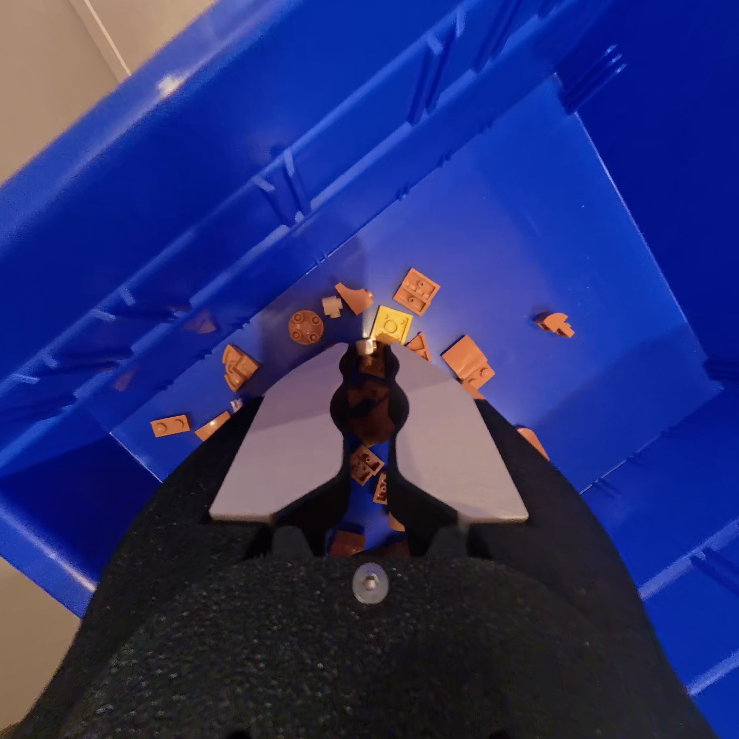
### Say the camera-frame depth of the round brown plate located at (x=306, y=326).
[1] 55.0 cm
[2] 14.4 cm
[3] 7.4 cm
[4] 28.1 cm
[2]

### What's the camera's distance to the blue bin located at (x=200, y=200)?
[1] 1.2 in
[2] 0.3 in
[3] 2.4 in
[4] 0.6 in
[3]

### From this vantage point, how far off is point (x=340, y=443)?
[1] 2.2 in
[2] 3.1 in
[2]

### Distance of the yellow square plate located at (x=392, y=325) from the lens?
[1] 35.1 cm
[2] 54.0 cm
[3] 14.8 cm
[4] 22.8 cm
[3]

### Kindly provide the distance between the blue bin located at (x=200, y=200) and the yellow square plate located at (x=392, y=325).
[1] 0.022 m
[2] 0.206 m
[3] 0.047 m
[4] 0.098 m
[4]

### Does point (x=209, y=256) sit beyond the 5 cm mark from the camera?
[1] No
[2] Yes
[2]

